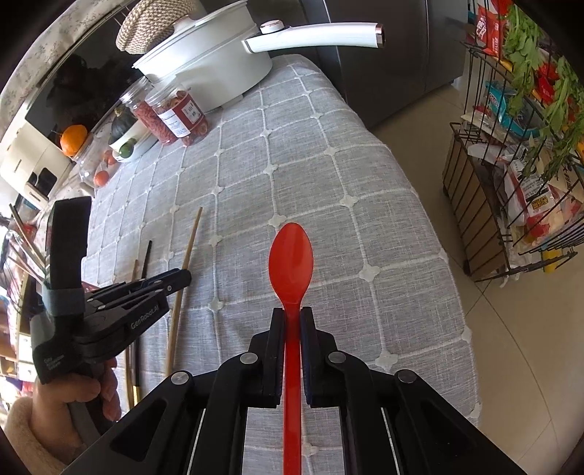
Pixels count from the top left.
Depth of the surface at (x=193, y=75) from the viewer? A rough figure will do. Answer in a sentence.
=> Along the camera's viewing axis, the surface at (x=193, y=75) is 24 cm out.
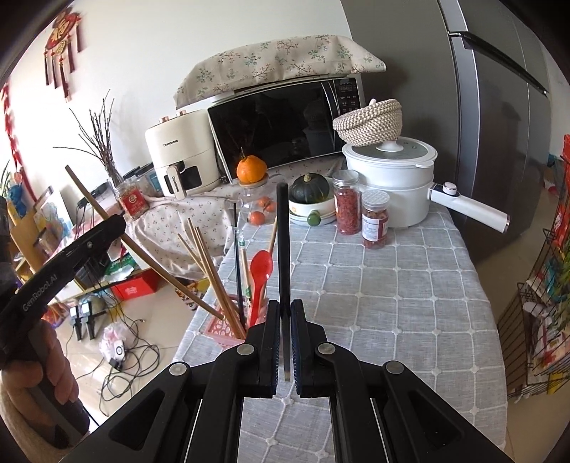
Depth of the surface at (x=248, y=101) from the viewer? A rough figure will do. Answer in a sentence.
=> Along the camera's viewing axis, the surface at (x=248, y=101) is 49 cm out.
